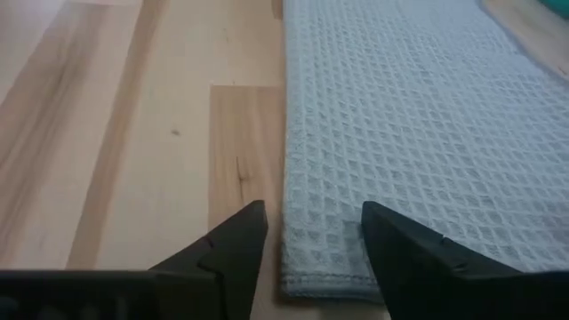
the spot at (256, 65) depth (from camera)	15 cm
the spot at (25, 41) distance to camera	13 cm
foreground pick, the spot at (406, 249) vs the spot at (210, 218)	the spot at (406, 249)
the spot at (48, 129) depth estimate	11 cm
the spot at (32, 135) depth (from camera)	11 cm
